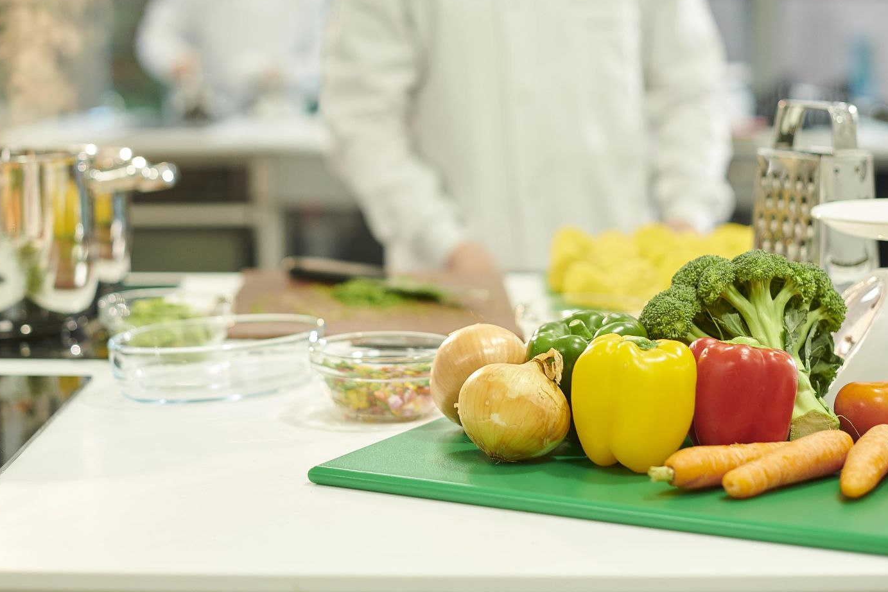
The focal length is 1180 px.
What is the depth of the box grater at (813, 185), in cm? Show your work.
Edges: (838, 101), (838, 291)
True span ~ 19.9 cm
Span in pixels = 291 - 101 = 190 px
Distance = focal length * true span / span in pixels = 1180 * 19.9 / 190 = 123.6 cm
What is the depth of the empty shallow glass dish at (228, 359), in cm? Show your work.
Edges: (109, 356), (322, 335)
True span ~ 21.4 cm
Span in pixels = sqrt((322 - 109)**2 + (356 - 335)**2) = 214 px
Distance = focal length * true span / span in pixels = 1180 * 21.4 / 214 = 118.0 cm
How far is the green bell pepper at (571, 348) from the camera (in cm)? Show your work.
Edges: (560, 389), (639, 322)
True span ~ 8.6 cm
Span in pixels = sqrt((639 - 560)**2 + (389 - 322)**2) = 104 px
Distance = focal length * true span / span in pixels = 1180 * 8.6 / 104 = 97.6 cm
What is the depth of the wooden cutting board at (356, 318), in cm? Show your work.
Edges: (235, 300), (511, 306)
True span ~ 34.2 cm
Span in pixels = sqrt((511 - 235)**2 + (306 - 300)**2) = 276 px
Distance = focal length * true span / span in pixels = 1180 * 34.2 / 276 = 146.2 cm
